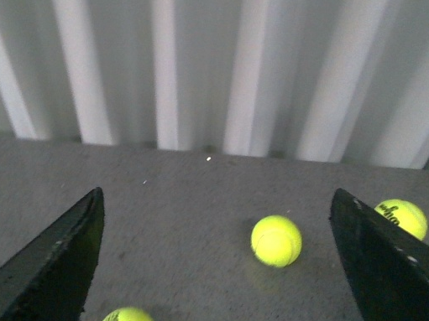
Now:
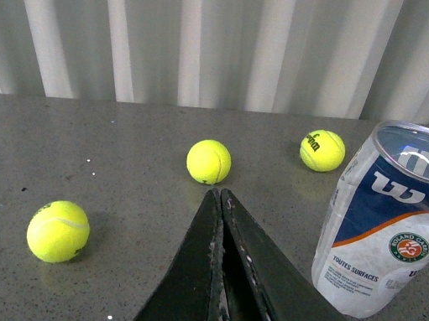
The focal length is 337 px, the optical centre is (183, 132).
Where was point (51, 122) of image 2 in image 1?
[94, 178]
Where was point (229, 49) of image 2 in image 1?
[286, 99]
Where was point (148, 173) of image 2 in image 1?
[206, 249]
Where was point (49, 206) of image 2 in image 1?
[116, 320]
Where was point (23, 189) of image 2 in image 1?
hidden
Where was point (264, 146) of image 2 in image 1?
[327, 208]
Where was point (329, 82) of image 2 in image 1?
[395, 133]
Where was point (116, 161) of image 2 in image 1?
[169, 232]
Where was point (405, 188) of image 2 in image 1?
out of view
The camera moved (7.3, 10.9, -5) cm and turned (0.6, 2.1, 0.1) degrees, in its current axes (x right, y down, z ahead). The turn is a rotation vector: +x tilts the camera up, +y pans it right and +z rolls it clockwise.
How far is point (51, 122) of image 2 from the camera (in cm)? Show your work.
Match in image 1: (94, 178)
Lens distortion: small
With the camera's turn undone = (94, 178) rotated by (-0.6, -2.1, -0.1) degrees = (81, 182)
Parallax in y = 182 - 122 = 60 px
Pixels from centre = 182 - 132 = 50 px
Depth = (focal length * move down - pixels from centre * move ahead) / parallax = (337 * 10.9 - 50 * (-5)) / 60 = (3673.3 - (-250)) / 60 = 3923.3 / 60 = 65.4 cm
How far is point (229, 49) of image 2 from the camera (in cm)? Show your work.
Match in image 1: (286, 99)
Lens distortion: small
With the camera's turn undone = (286, 99) rotated by (-0.6, -2.1, -0.1) degrees = (272, 103)
Parallax in y = 103 - 49 = 54 px
Pixels from centre = 103 - 132 = -29 px
Depth = (focal length * move down - pixels from centre * move ahead) / parallax = (337 * 10.9 - (-29) * (-5)) / 54 = (3673.3 - 145) / 54 = 3528.3 / 54 = 65.3 cm
